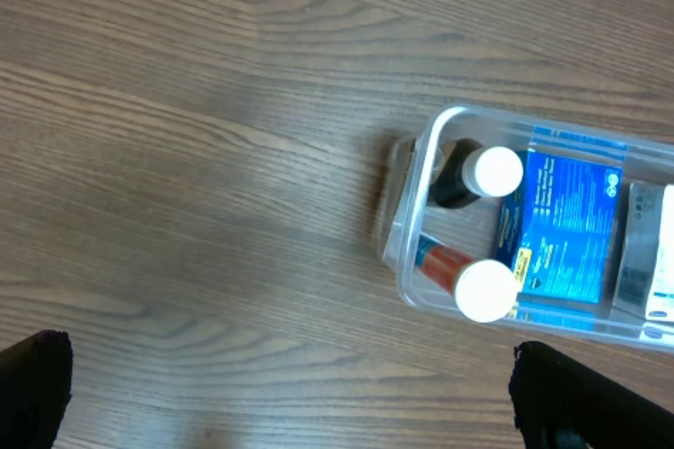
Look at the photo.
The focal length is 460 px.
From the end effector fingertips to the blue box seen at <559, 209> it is 33cm.
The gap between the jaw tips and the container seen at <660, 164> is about 35cm.
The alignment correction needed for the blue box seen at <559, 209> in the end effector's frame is 21cm to the right and 9cm down.
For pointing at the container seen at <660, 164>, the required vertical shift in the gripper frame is down.
